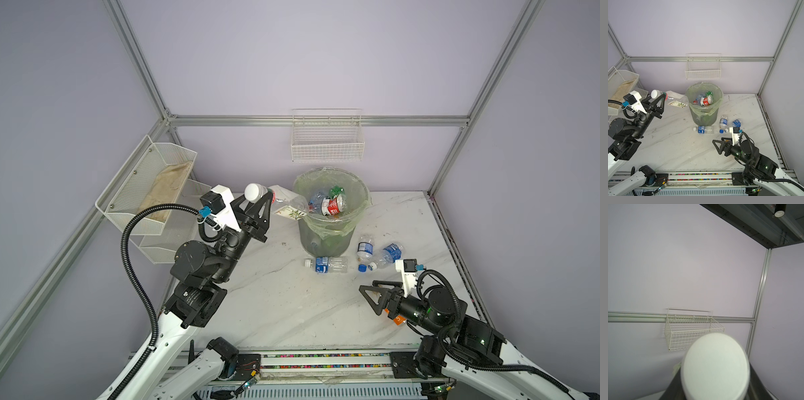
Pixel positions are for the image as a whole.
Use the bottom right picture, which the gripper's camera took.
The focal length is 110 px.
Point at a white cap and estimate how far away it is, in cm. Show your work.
Position in the image: (715, 366)
Endpoints: (680, 366), (750, 366)
Span in pixels = 750 - 680 = 70 px
True span ≈ 4.2 cm
Distance from the camera = focal length × true span / span in pixels = 110 × 4.2 / 70 = 6.6 cm
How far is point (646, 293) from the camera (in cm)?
50.2
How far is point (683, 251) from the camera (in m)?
0.555
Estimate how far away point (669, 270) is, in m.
0.537
